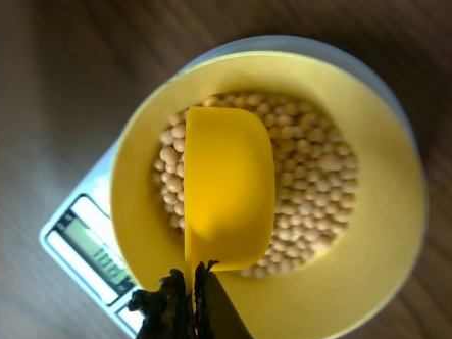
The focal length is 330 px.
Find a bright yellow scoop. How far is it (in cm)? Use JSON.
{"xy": [230, 163], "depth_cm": 11.3}
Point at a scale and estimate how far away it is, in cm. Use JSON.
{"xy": [78, 238], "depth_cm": 22.4}
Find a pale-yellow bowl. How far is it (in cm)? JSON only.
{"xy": [302, 306], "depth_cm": 14.9}
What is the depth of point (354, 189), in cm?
15.3
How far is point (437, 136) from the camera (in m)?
0.18
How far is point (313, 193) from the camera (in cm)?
15.7
